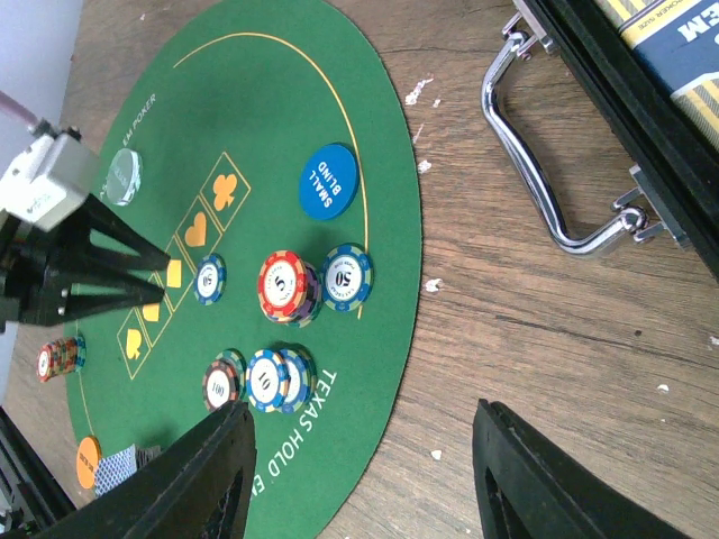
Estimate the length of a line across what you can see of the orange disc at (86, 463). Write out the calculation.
Physical size ~ 5.0 cm
Edges: (82, 485), (93, 437)
Size in the image = sqrt((93 - 82)**2 + (485 - 437)**2) = 49 px
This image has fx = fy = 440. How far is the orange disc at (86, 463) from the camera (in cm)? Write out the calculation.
Distance = focal length * physical size / size in the image = 440 * 5.0 / 49 = 44.9 cm
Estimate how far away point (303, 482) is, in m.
0.267
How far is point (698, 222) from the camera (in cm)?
13.8
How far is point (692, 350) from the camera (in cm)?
16.1
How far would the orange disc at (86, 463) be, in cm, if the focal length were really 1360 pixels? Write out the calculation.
Distance = focal length * physical size / size in the image = 1360 * 5.0 / 49 = 138.8 cm
